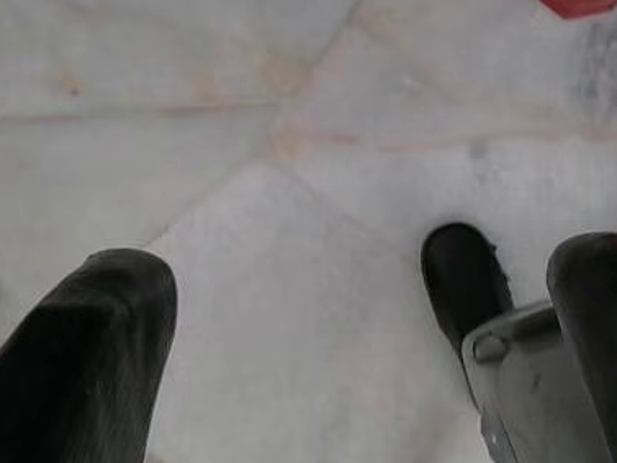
Q: camera distance: the spot at pixel 100,328 less than the spot at pixel 334,308?
A: yes
Q: What distance separates the spot at pixel 56,401 from the spot at pixel 516,79? Tell me briefly.
A: Roughly 605 mm in a straight line.
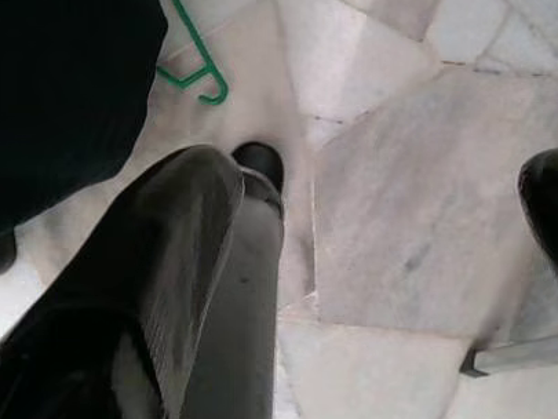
Q: camera distance: the spot at pixel 305,90 less than the spot at pixel 228,184?
A: no
Q: What distance separates the spot at pixel 228,184 from the spot at pixel 305,90? Tell me briefly.
A: Roughly 537 mm in a straight line.
